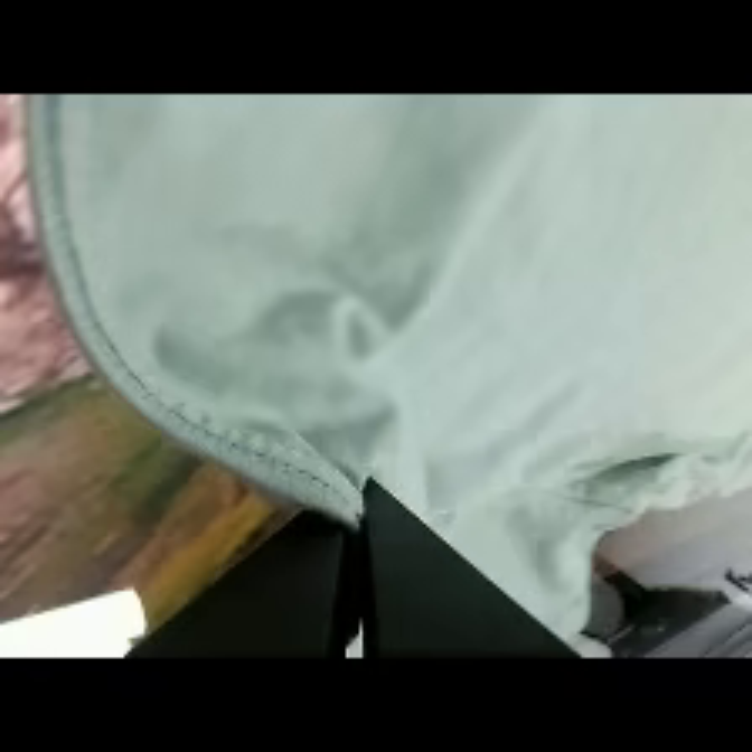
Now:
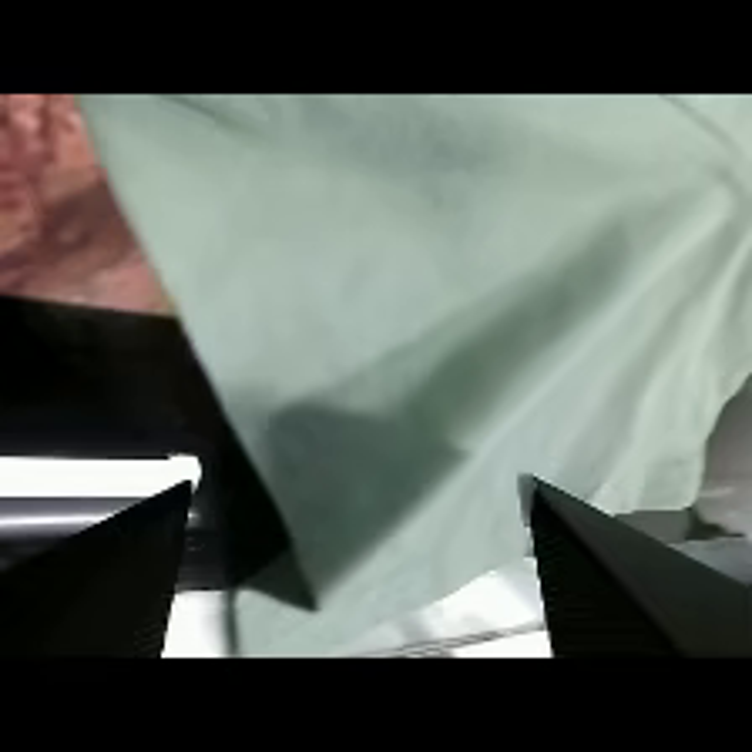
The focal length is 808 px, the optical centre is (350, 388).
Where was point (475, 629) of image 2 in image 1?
out of view
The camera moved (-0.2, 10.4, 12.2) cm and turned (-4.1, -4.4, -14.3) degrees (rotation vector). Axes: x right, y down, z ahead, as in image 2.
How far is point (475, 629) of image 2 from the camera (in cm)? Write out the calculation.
In image 1: out of view, so can't triangulate
Depth by eye ~ 29.6 cm
